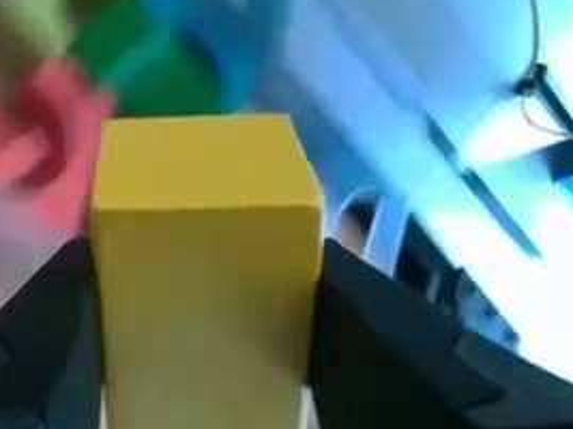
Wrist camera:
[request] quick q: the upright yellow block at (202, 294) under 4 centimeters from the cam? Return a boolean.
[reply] False
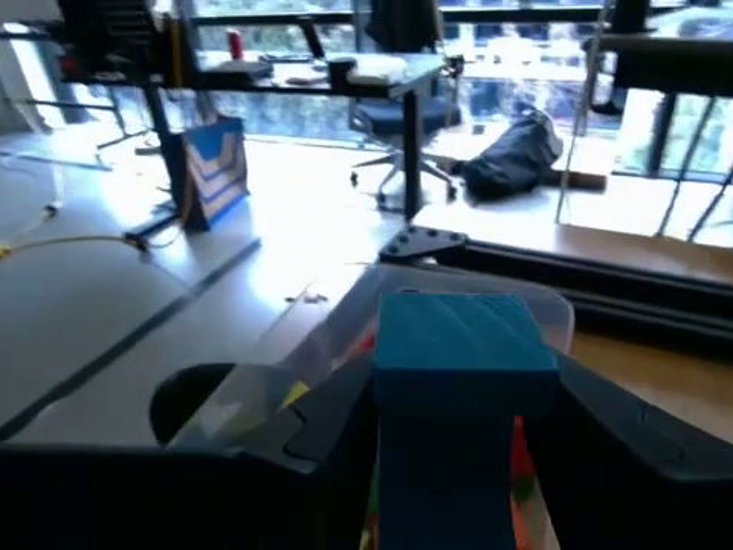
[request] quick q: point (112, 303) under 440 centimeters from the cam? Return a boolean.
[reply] True
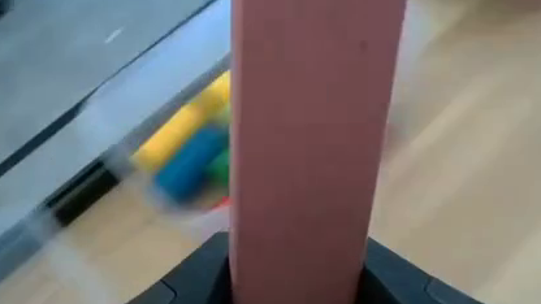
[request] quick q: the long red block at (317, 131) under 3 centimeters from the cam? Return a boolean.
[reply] False
